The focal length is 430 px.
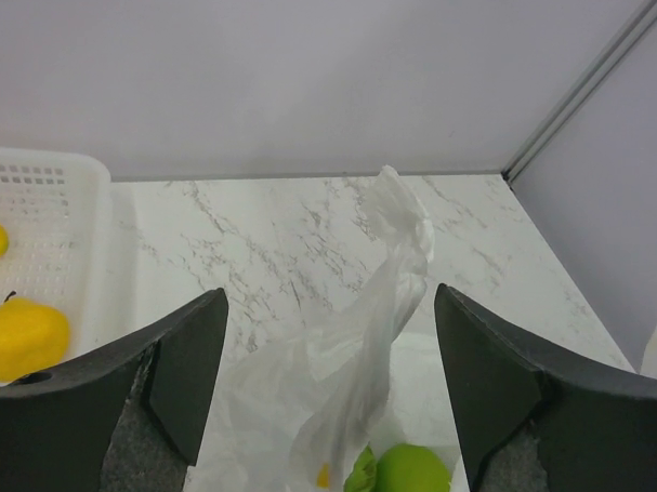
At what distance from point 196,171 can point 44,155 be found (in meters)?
0.217

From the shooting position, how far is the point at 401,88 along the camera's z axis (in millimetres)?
638

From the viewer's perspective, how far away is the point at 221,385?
46.3 cm

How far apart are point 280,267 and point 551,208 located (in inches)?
23.20

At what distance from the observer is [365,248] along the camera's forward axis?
0.653 m

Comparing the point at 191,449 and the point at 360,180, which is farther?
the point at 360,180

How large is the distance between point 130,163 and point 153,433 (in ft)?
1.905

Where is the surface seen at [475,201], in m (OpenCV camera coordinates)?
(0.281, -0.085, 0.804)

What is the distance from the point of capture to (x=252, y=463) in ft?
1.367

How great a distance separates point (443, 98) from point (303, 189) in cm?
27.1

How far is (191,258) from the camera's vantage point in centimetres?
55.2

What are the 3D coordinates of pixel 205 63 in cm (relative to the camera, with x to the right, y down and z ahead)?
(-14.9, -22.1, 51.1)

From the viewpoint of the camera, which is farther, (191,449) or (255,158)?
(255,158)

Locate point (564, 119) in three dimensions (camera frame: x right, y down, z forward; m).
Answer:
(0.450, -0.242, 0.796)

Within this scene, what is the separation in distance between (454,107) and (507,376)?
2.274 ft

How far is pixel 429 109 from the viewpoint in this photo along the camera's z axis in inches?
27.34

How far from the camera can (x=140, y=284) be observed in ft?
1.678

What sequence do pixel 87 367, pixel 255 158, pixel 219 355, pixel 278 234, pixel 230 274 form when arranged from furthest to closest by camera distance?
pixel 255 158, pixel 278 234, pixel 230 274, pixel 219 355, pixel 87 367

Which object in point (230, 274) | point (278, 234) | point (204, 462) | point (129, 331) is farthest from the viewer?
point (278, 234)

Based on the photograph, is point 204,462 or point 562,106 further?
point 562,106

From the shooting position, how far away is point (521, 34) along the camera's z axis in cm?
62.2

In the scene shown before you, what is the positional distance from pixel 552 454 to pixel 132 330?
0.486m

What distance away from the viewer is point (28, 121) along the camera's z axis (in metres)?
0.501
